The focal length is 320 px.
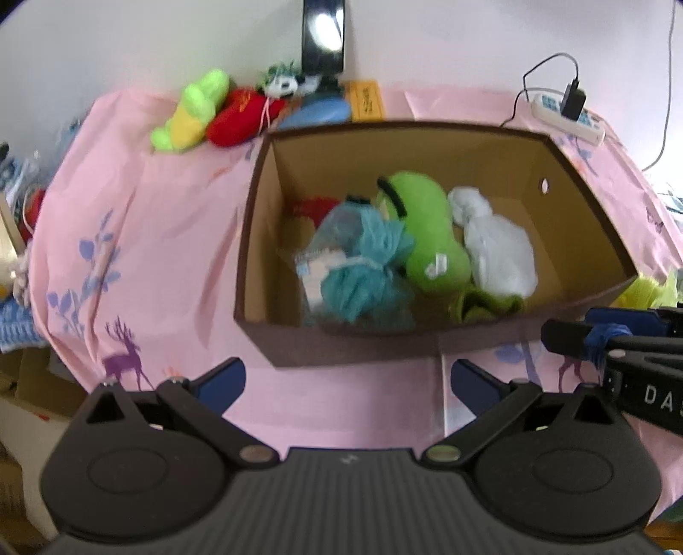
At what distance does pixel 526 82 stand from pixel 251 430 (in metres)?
0.774

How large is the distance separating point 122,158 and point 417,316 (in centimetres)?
55.4

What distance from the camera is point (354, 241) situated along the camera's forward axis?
0.242m

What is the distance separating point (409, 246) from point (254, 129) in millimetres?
357

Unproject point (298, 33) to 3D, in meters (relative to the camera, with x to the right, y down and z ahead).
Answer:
(-0.101, -0.454, 0.439)

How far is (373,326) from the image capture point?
25.9 centimetres

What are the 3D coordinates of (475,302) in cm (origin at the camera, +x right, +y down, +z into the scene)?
(9.3, 1.4, 23.1)

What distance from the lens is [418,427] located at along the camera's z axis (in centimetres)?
24.3

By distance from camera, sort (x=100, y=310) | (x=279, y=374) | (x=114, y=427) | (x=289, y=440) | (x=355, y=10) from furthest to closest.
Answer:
1. (x=355, y=10)
2. (x=100, y=310)
3. (x=279, y=374)
4. (x=289, y=440)
5. (x=114, y=427)

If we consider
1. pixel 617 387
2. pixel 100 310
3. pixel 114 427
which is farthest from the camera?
pixel 100 310

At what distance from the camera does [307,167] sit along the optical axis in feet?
1.061

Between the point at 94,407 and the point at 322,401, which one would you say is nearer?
the point at 94,407

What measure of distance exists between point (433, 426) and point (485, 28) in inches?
25.93

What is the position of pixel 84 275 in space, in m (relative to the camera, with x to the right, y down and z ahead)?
(-0.391, -0.013, 0.338)

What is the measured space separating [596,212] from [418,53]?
0.461 metres

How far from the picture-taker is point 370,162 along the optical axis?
0.326m

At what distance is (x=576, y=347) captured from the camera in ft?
0.400

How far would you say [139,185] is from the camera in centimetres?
39.6

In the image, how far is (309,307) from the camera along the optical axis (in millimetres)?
266

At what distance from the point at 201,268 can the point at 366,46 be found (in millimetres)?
488

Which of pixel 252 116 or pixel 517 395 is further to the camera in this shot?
pixel 252 116

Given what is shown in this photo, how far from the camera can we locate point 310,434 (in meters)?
0.243

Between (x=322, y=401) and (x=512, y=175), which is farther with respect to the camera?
(x=512, y=175)
